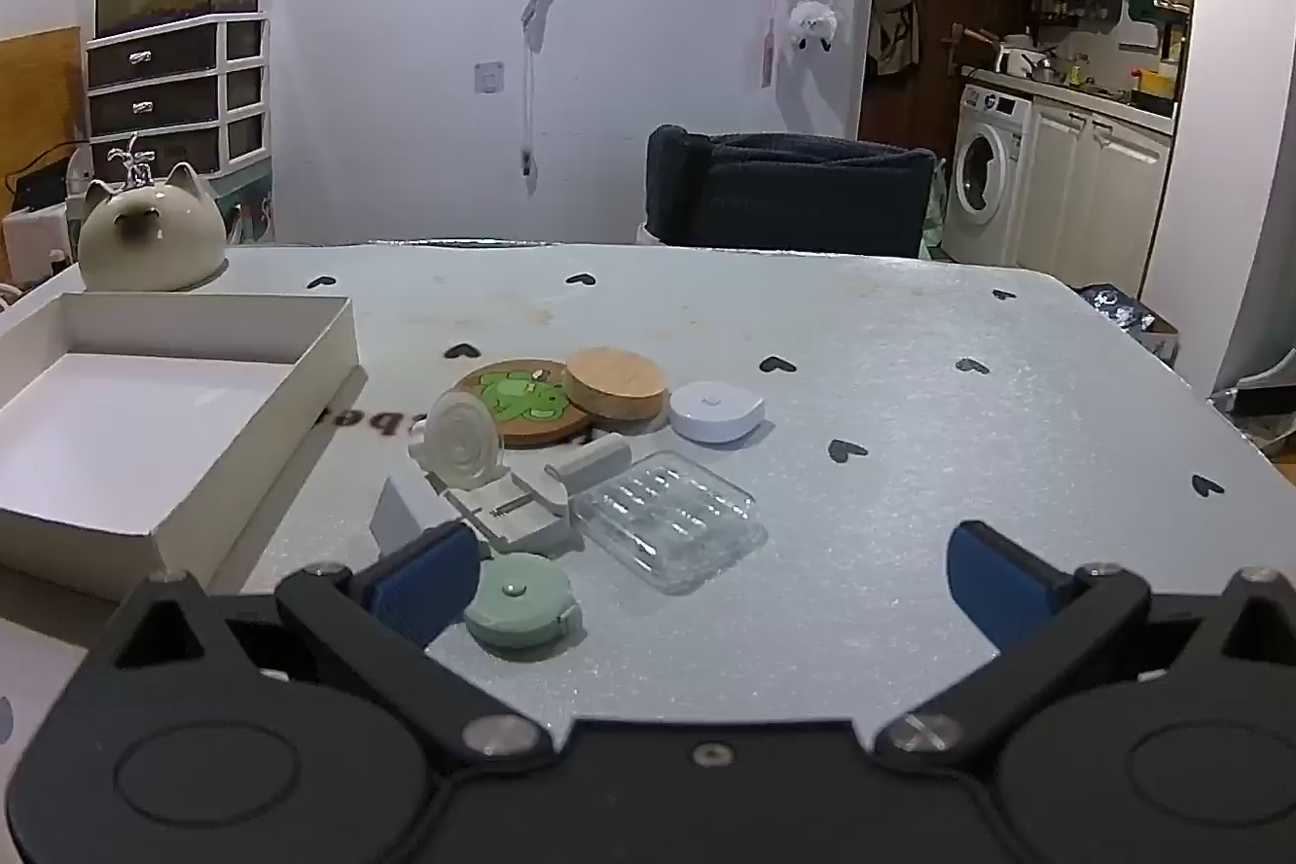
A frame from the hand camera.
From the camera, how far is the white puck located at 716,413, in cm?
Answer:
43.5cm
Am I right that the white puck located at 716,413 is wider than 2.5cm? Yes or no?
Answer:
Yes
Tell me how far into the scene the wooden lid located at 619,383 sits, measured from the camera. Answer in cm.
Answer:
44.6cm
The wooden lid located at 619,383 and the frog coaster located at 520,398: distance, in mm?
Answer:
65mm
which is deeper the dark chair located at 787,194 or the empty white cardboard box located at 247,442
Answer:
The dark chair
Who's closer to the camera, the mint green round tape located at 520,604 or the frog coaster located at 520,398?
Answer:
The mint green round tape
